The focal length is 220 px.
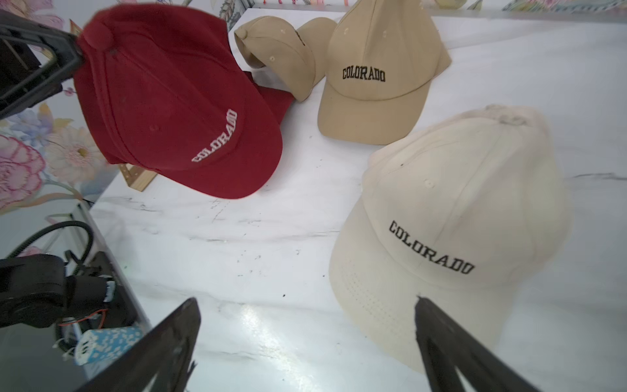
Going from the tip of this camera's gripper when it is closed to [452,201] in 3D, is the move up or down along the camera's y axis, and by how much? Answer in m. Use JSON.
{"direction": "up", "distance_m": 0.040}

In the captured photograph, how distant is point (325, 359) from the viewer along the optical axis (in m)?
0.263

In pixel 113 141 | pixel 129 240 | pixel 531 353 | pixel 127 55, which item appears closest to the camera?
pixel 127 55

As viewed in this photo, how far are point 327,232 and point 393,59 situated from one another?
0.848 ft

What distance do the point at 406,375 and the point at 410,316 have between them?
0.068 m

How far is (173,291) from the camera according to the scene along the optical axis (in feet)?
1.234

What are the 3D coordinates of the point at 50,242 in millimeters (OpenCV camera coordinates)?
(-658, 133, 562)

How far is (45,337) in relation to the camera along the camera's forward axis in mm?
434

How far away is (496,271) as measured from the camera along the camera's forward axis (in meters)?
0.194

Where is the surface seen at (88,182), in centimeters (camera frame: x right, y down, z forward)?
(-59.3, -1.4, 59.6)

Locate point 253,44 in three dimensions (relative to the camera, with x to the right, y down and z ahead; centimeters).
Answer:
(-9.2, -23.4, 38.5)

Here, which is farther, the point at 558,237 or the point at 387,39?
the point at 387,39

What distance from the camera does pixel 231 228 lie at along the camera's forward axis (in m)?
0.383

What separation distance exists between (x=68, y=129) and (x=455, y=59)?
0.836 m

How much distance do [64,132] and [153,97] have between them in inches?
22.71

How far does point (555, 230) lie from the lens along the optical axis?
0.176 m

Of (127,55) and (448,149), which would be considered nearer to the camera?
(127,55)

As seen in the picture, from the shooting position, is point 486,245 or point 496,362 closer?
point 496,362

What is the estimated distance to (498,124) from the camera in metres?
0.178

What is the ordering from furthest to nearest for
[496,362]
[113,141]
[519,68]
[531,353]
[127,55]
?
[519,68] → [531,353] → [113,141] → [127,55] → [496,362]

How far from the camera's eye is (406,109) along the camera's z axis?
338mm

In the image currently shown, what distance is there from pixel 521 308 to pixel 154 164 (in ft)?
1.266

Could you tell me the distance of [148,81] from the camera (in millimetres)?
171

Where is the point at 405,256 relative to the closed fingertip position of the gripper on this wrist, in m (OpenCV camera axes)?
(0.102, 0.015, 0.129)

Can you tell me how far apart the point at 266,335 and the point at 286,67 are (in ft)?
1.294

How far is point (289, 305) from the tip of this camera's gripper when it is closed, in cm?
22.8

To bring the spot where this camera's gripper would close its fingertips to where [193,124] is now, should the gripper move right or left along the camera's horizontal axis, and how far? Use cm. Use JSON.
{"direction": "left", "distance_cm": 10.6}
